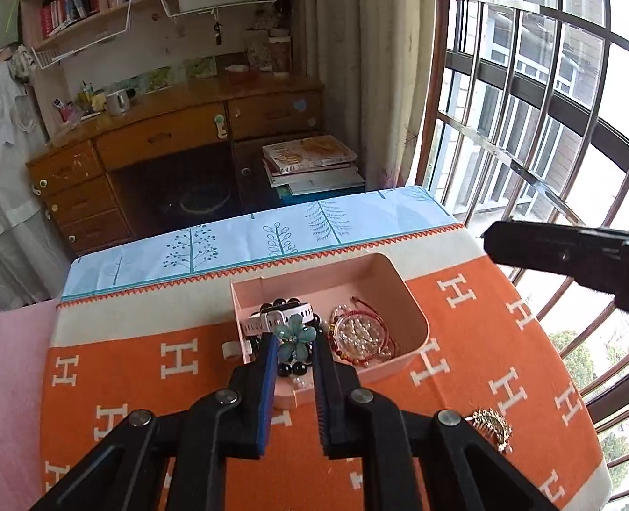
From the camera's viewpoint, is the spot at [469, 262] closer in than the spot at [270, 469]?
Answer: No.
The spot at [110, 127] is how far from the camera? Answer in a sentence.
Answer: The distance from the camera to the spot at [110, 127] is 28.4 in.
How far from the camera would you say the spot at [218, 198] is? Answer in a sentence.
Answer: From the viewpoint of this photo, the spot at [218, 198] is 47.5 in away.
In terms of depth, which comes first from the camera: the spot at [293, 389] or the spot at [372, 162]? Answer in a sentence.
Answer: Between the spot at [293, 389] and the spot at [372, 162], the one closer to the camera is the spot at [293, 389].
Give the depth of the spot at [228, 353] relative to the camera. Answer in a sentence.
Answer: In camera coordinates, the spot at [228, 353] has a depth of 10.0 in.
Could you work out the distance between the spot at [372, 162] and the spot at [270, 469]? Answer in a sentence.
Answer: Taking depth into account, the spot at [372, 162] and the spot at [270, 469] are 27.8 in apart.
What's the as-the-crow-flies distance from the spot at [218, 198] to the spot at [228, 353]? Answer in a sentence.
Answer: The actual distance between the spot at [218, 198] and the spot at [228, 353] is close to 42.1 in.
